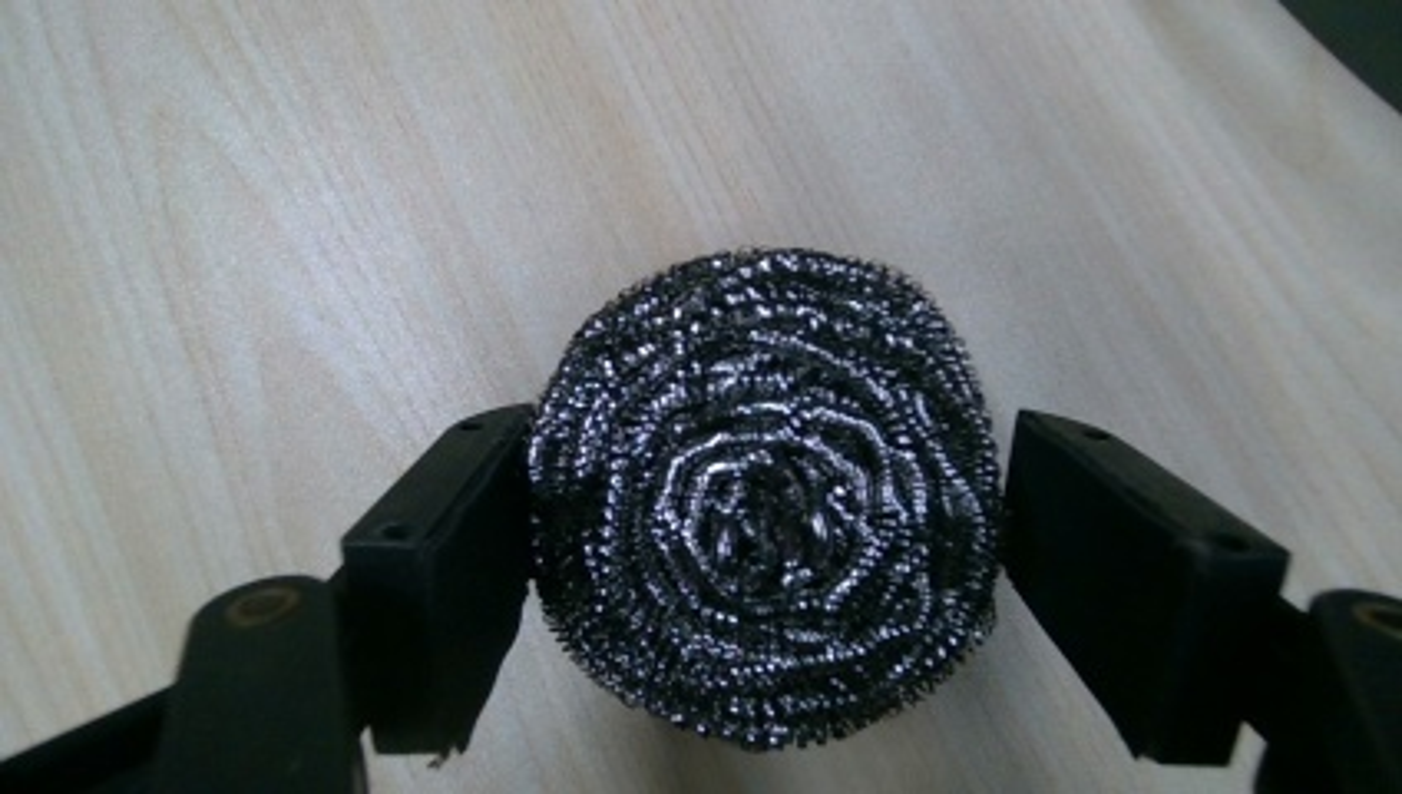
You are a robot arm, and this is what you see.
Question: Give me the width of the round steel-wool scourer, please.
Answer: 2.0 inches.

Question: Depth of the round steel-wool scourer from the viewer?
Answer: 3.3 inches.

